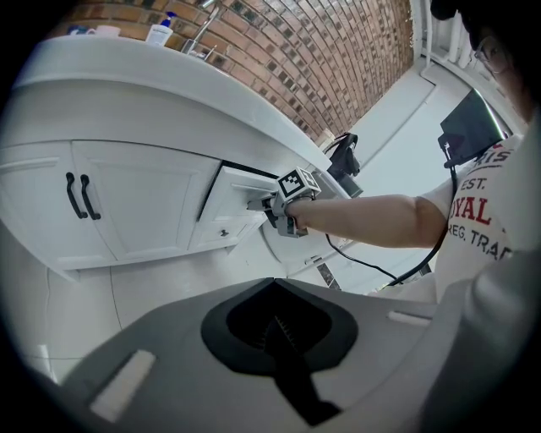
From the lens, the spot at pixel (248, 205) is about 36.6 cm away.
From the lens, the drawer at (240, 195) is about 38.6 cm away.
From the lens, the spot at pixel (180, 144) is about 19.5 cm away.
From the lens, the spot at pixel (368, 138) is about 108.4 cm away.
